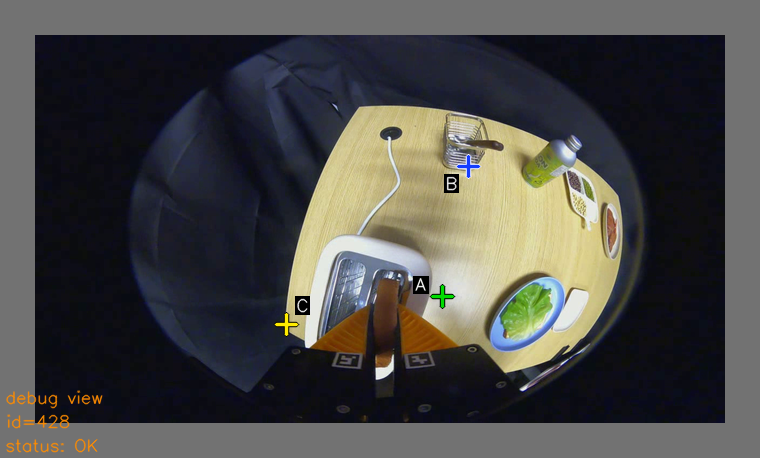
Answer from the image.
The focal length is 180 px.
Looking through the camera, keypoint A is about 31.1 cm away.
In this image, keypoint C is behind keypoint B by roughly 6.9 cm.
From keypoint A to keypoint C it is 41.9 cm.
